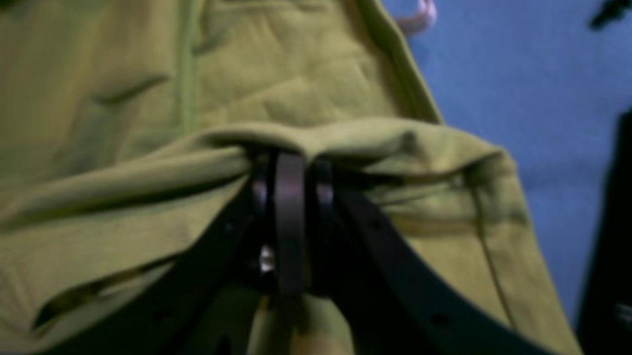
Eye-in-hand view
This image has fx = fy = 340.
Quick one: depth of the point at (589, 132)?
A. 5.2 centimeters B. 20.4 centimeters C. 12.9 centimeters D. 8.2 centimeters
C. 12.9 centimeters
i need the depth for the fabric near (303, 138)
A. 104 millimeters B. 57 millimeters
A. 104 millimeters
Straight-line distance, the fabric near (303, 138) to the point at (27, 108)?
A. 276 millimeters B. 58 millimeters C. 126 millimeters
C. 126 millimeters
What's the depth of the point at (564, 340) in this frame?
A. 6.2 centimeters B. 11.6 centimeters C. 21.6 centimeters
B. 11.6 centimeters
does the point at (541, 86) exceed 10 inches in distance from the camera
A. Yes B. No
B. No
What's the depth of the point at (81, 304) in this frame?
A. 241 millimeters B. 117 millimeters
B. 117 millimeters
